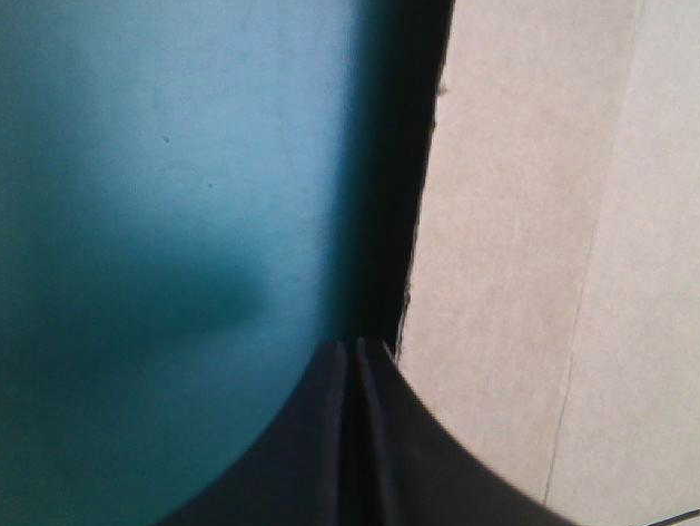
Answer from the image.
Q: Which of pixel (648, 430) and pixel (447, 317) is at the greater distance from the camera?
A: pixel (648, 430)
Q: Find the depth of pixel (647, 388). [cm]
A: 24.9
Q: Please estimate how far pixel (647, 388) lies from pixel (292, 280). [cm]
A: 18.0
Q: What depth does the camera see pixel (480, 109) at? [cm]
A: 16.7
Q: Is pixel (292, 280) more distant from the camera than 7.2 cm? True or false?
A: True
